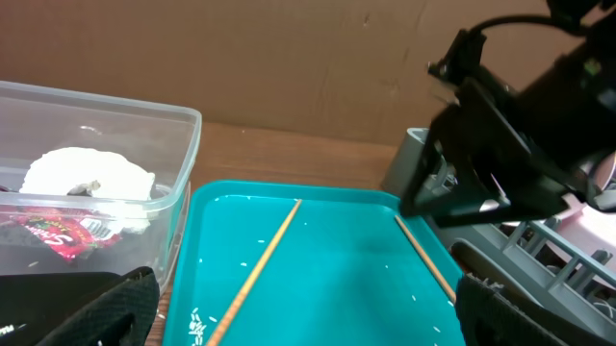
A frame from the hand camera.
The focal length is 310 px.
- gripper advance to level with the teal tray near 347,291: 156 mm
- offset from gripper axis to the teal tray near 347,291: right: 39 mm; down: 168 mm
